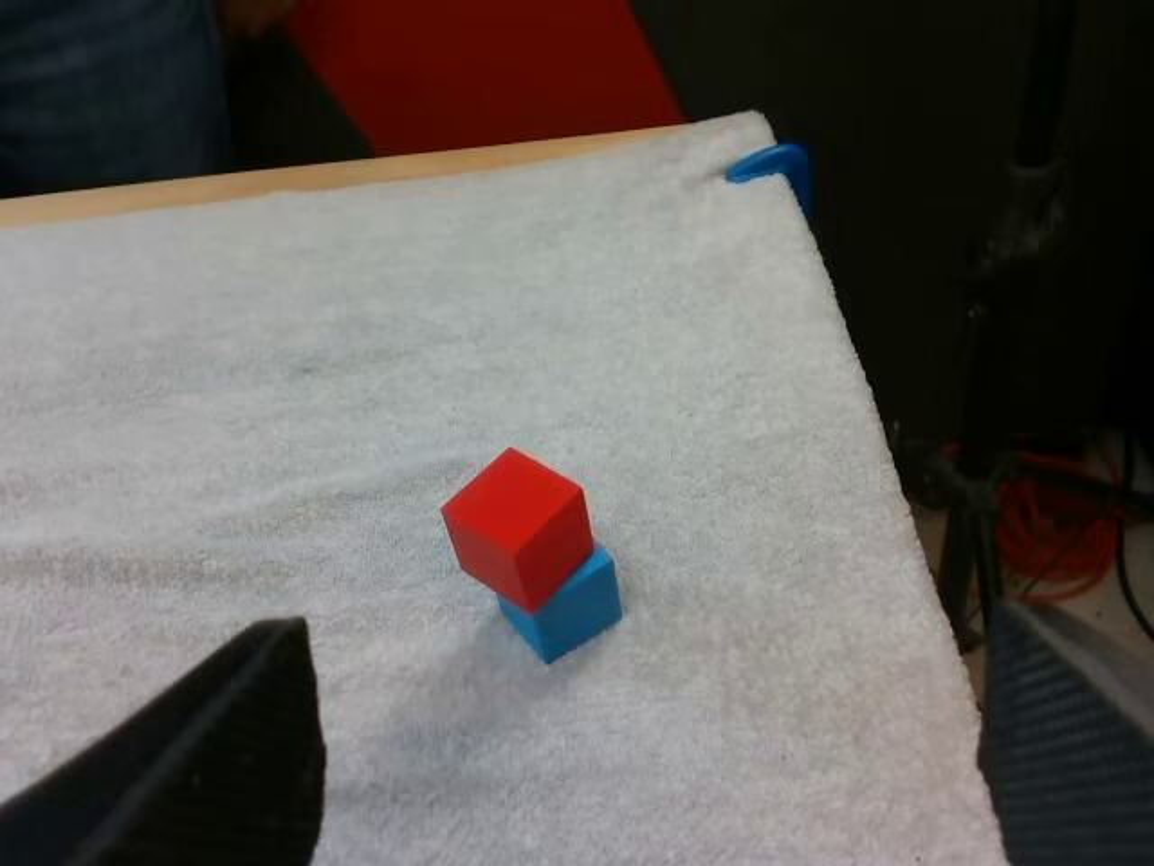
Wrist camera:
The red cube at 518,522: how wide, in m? 0.051 metres
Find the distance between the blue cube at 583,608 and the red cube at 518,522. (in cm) 5.3 centimetres
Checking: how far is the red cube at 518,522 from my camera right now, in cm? 39.8 centimetres
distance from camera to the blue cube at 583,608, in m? 0.429 metres
